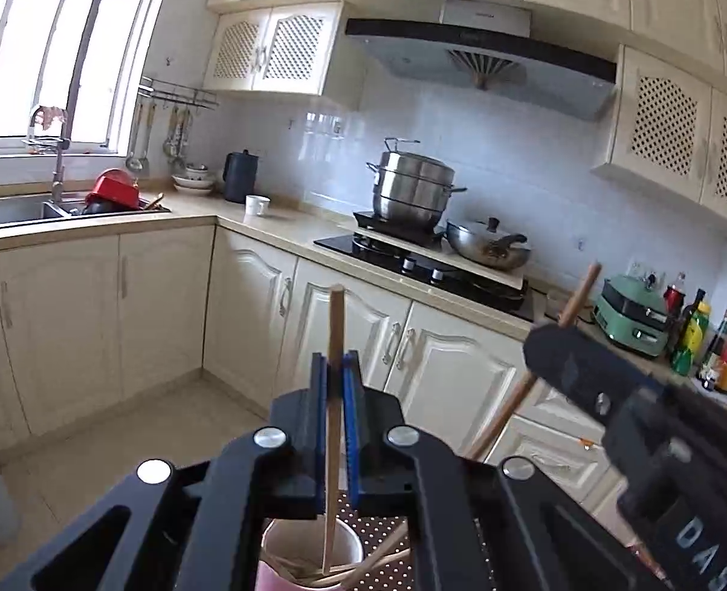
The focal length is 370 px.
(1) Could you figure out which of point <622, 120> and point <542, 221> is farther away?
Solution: Point <542, 221>, by depth.
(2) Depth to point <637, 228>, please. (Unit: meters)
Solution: I'd say 1.24 m.
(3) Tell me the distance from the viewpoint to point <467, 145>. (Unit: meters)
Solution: The depth is 1.46 m.
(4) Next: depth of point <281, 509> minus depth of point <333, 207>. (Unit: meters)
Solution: -1.74 m.
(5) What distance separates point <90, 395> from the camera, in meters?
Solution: Roughly 1.06 m.
